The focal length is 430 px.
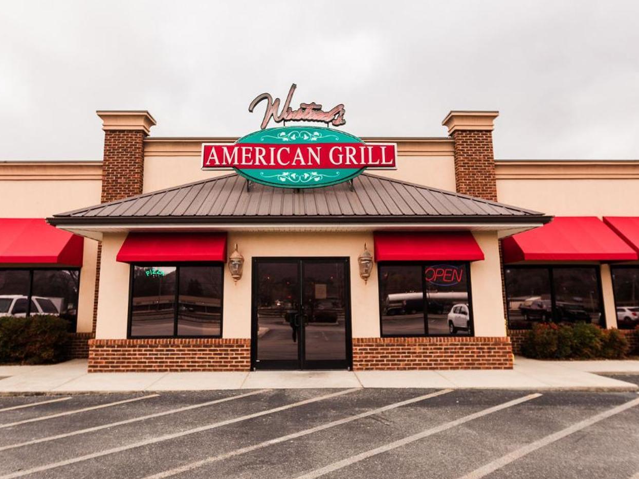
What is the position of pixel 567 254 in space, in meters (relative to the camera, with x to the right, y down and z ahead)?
(7.14, 0.43, 12.86)

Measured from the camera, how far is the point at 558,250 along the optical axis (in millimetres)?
12953

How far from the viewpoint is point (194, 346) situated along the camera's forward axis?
35.2ft

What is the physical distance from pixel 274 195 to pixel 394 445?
7.50 meters

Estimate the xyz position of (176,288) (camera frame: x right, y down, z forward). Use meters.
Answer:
(-3.75, 1.26, 10.99)

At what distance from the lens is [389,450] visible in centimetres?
603

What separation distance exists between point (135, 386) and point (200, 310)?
246 cm

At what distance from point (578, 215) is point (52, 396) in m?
15.9

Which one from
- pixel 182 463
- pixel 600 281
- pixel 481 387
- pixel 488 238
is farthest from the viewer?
pixel 600 281

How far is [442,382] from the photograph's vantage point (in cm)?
976

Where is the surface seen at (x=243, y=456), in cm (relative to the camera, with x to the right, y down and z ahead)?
(-104, 291, 577)

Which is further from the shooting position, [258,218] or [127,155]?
[127,155]

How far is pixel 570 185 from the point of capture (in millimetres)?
14869

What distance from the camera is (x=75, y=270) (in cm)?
1322

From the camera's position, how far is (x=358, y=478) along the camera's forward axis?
5.16 metres

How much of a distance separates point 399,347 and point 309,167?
5487 millimetres

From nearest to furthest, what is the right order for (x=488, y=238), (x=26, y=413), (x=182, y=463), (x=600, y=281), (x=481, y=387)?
1. (x=182, y=463)
2. (x=26, y=413)
3. (x=481, y=387)
4. (x=488, y=238)
5. (x=600, y=281)

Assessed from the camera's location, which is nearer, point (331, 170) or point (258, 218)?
point (258, 218)

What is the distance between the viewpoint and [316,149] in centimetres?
1235

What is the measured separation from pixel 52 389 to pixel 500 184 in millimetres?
14255

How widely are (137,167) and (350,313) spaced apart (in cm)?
832

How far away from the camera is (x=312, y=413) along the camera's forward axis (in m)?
7.63
